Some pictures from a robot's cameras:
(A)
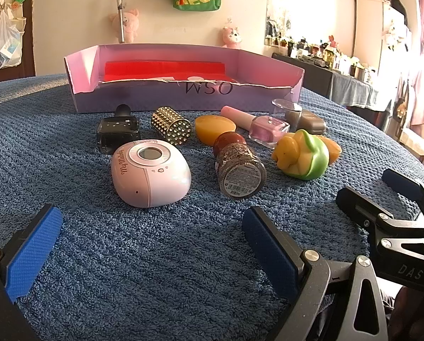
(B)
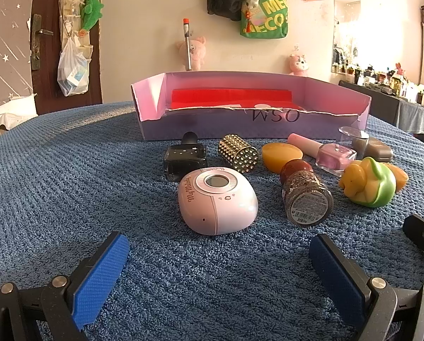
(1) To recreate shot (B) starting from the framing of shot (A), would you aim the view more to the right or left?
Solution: Left
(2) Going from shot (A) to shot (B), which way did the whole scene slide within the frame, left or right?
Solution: Right
